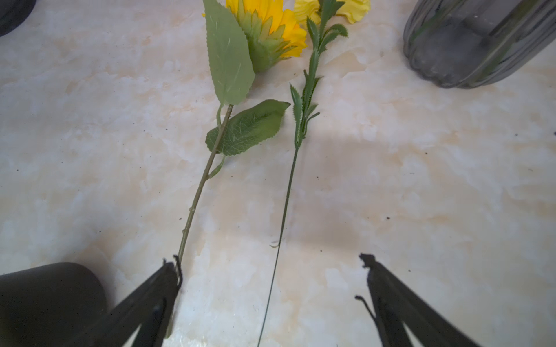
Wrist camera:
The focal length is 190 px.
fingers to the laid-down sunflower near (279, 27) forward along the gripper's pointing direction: 14.6cm
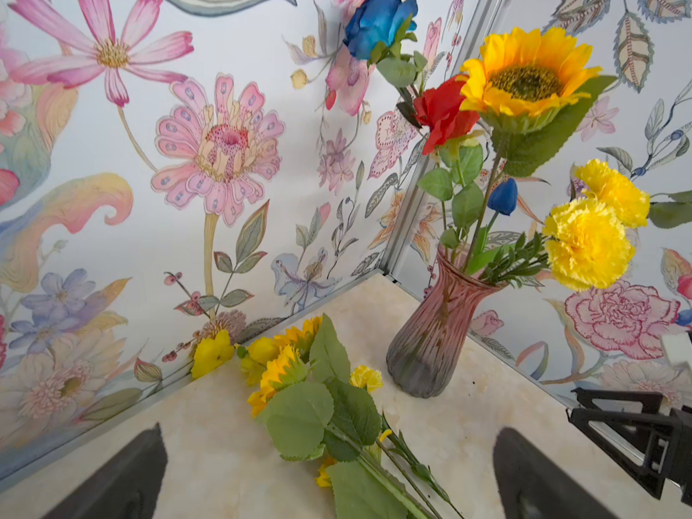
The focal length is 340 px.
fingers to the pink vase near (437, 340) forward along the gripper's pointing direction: 31.9cm
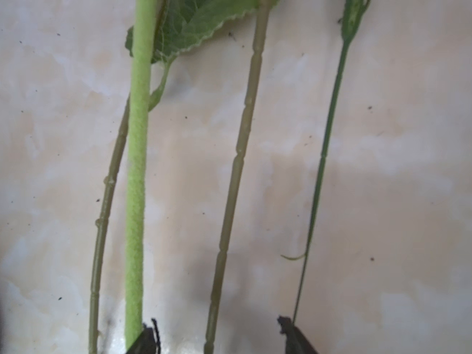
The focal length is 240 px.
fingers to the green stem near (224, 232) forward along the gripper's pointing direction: 3.8cm
